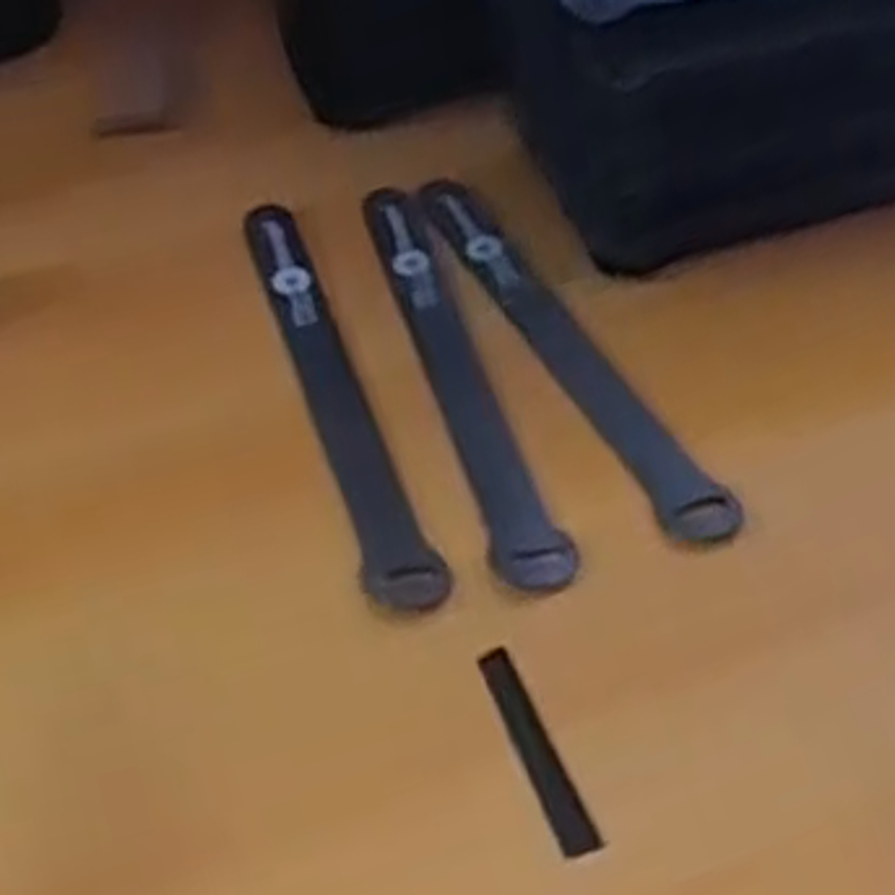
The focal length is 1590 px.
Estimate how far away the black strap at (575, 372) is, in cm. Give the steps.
Endpoints: (419, 187), (723, 541)
True size ~ 16.3 cm
Size in pixels = sqrt((723 - 419)**2 + (541 - 187)**2) = 467 px
Depth = focal length * true size / size in pixels = 1590 * 16.3 / 467 = 55.5 cm
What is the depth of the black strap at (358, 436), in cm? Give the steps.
Endpoints: (246, 215), (423, 612)
True size ~ 14.9 cm
Size in pixels = sqrt((423 - 246)**2 + (612 - 215)**2) = 435 px
Depth = focal length * true size / size in pixels = 1590 * 14.9 / 435 = 54.5 cm
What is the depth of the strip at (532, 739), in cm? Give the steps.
Endpoints: (485, 652), (587, 855)
True size ~ 6.3 cm
Size in pixels = sqrt((587 - 485)**2 + (855 - 652)**2) = 227 px
Depth = focal length * true size / size in pixels = 1590 * 6.3 / 227 = 44.1 cm
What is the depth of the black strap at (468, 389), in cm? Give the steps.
Endpoints: (367, 195), (548, 590)
True size ~ 14.9 cm
Size in pixels = sqrt((548 - 367)**2 + (590 - 195)**2) = 434 px
Depth = focal length * true size / size in pixels = 1590 * 14.9 / 434 = 54.6 cm
